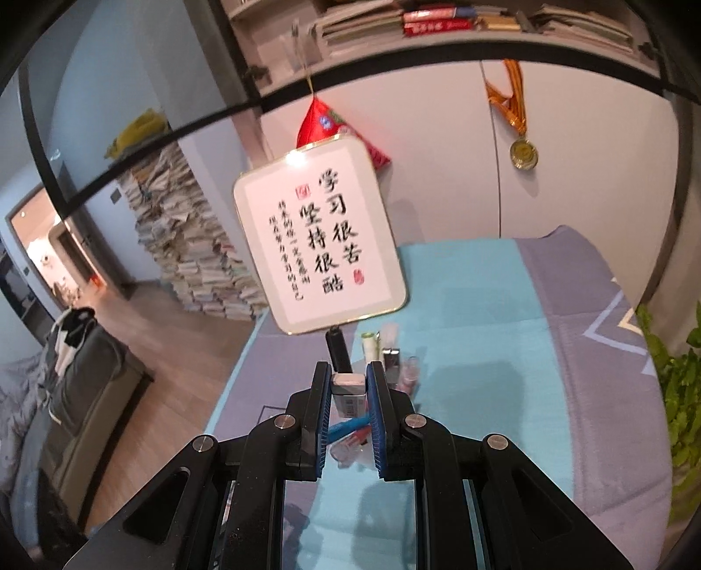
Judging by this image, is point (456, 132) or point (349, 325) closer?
point (349, 325)

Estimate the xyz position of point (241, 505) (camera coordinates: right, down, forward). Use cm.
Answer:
(-2.5, 4.7, 4.5)

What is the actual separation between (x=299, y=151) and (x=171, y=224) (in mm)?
1017

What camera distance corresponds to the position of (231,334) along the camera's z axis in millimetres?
1289

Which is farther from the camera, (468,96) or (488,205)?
(488,205)

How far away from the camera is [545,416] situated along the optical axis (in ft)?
0.640

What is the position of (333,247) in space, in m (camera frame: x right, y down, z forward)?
(-0.019, -0.066, 0.342)

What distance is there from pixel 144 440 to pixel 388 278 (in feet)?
4.593

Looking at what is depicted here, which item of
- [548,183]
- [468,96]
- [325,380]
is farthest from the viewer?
[548,183]

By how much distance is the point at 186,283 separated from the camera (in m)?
1.336

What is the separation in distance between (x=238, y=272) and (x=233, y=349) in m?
0.396

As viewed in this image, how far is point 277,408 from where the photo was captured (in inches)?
11.99

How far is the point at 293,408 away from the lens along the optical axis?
3.46 inches

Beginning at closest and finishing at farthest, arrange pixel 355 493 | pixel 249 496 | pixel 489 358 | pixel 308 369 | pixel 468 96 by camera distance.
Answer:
pixel 249 496 → pixel 355 493 → pixel 489 358 → pixel 308 369 → pixel 468 96

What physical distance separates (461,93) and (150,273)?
2865 mm

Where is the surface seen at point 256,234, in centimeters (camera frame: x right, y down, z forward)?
(-12.6, -8.8, 34.6)

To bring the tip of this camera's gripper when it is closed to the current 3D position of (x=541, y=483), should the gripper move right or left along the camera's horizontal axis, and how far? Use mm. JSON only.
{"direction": "right", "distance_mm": 49}

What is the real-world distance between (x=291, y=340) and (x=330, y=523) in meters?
0.253

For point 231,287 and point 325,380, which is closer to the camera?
point 325,380

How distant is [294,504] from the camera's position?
21.0cm

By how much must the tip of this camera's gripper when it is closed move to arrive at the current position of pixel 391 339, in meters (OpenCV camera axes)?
(0.029, -0.008, 0.057)

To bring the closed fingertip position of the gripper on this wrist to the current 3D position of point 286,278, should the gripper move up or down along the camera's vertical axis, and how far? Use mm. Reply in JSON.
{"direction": "up", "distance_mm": 65}

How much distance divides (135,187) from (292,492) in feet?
4.476

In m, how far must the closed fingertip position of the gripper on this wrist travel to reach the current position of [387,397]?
0.037

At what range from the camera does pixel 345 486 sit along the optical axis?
21.5 centimetres

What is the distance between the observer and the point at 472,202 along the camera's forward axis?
530mm

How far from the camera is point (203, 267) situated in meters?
1.146
